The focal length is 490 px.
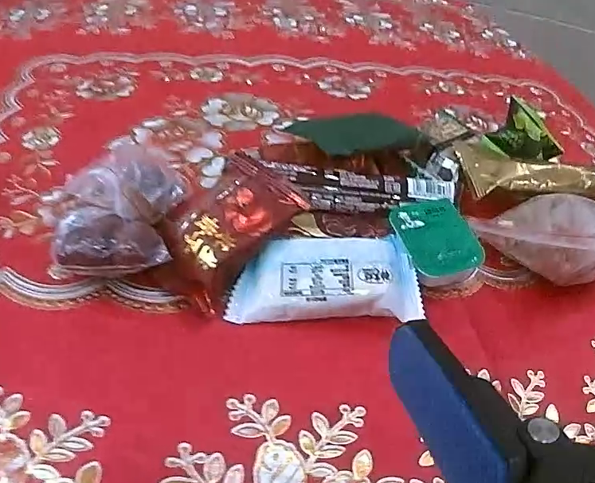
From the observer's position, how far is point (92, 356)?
7.45 inches

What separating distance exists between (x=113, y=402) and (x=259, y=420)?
0.058 metres

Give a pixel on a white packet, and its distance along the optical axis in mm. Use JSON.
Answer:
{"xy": [319, 282], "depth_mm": 221}

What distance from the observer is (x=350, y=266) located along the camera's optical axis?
8.88 inches

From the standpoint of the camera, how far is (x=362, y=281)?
0.221 m

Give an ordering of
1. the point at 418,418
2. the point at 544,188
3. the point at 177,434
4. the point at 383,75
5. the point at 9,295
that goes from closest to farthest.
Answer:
the point at 418,418 < the point at 177,434 < the point at 9,295 < the point at 544,188 < the point at 383,75

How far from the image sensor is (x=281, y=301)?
0.217 m

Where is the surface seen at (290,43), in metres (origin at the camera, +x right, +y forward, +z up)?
(-0.002, 0.461, 0.196)

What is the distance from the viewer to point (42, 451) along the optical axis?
154mm

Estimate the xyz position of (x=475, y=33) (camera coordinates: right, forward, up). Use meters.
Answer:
(0.258, 0.599, 0.269)

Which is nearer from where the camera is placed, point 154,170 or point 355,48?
point 154,170

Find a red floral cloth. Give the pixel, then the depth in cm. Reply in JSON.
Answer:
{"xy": [186, 457], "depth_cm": 16.9}

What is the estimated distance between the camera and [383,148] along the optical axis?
284mm

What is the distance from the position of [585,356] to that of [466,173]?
0.137 metres

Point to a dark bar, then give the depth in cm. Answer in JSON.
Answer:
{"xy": [354, 183], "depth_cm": 27.0}

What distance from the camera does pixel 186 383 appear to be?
0.628 feet

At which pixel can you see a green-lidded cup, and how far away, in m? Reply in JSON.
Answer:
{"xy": [440, 241], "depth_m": 0.256}

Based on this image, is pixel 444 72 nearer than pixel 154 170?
No

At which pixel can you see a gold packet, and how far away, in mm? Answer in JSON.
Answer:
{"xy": [542, 179], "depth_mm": 300}

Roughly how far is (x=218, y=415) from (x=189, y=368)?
0.025 meters

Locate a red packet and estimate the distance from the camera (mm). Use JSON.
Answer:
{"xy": [227, 228], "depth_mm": 221}

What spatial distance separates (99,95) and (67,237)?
7.25 inches

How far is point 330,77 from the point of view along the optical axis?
41.6 cm
